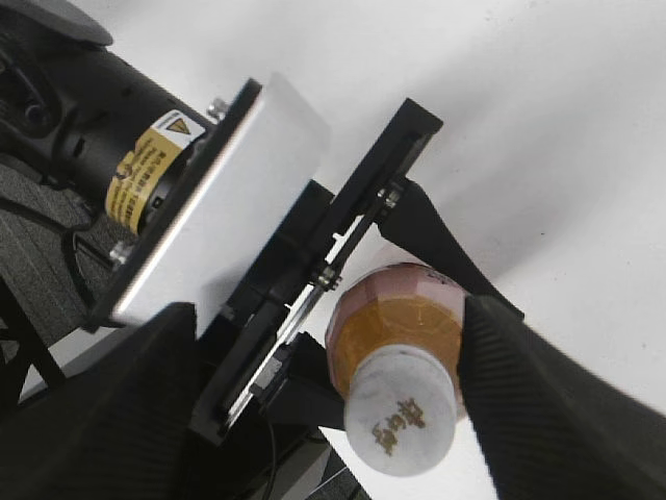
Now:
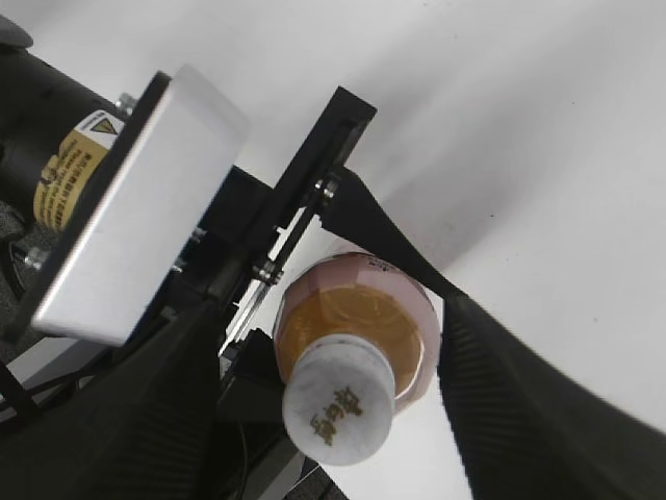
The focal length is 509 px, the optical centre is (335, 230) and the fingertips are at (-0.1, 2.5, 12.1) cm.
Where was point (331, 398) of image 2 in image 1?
[394, 408]
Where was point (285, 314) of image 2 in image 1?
[341, 320]
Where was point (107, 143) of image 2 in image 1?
[181, 143]
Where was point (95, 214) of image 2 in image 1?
[181, 213]
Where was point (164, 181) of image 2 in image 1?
[249, 186]
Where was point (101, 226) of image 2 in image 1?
[187, 225]
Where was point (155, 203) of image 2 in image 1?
[238, 206]
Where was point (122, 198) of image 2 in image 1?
[209, 200]
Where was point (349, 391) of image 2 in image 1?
[413, 402]
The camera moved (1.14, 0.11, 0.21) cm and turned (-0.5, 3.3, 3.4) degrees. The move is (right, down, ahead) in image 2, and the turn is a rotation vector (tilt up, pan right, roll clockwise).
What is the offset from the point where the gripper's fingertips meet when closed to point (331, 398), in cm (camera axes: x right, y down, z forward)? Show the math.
In image 1: (394, 408)
Lens distortion: small
Without the rotation = (394, 408) rotated by (0.5, -3.3, -3.4) degrees = (375, 399)
Disparity in x = 375 - 331 = 44 px
Pixels from centre = 375 - 335 = 40 px
Depth = (focal length × move right - pixels from centre × move ahead) / disparity = (509 × 1.14 - 40 × 0.21) / 44 = (580.26 - 8.4) / 44 = 571.86 / 44 = 13.0 cm
Right of the camera = (x - centre x) × depth / focal length = (331 - 335) × 13.0 / 509 = -0.1 cm
Down from the camera = (y - centre y) × depth / focal length = (398 - 230) × 13.0 / 509 = 4.3 cm
From the fingertips = (right, down, depth) - fingertips = (-0.1, 4.3, 13.0) - (-0.1, 2.5, 12.1) = (0.0, 1.8, 0.9) cm
Is that point where the fingertips would close? no
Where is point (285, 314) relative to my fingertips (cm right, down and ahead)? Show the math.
In image 1: (341, 320)
Lens distortion: small
Without the rotation = (341, 320) rotated by (0.5, -3.3, -3.4) degrees = (317, 316)
Disparity in x = 317 - 285 = 32 px
Pixels from centre = 317 - 335 = -18 px
Depth = (focal length × move right - pixels from centre × move ahead) / disparity = (509 × 1.14 - (-18) × 0.21) / 32 = (580.26 - (-3.78)) / 32 = 584.04 / 32 = 18.3 cm
Right of the camera = (x - centre x) × depth / focal length = (285 - 335) × 18.3 / 509 = -1.8 cm
Down from the camera = (y - centre y) × depth / focal length = (314 - 230) × 18.3 / 509 = 3.0 cm
From the fingertips = (right, down, depth) - fingertips = (-1.8, 3.0, 18.3) - (-0.1, 2.5, 12.1) = (-1.7, 0.5, 6.2) cm
Is that point where the fingertips would close? no
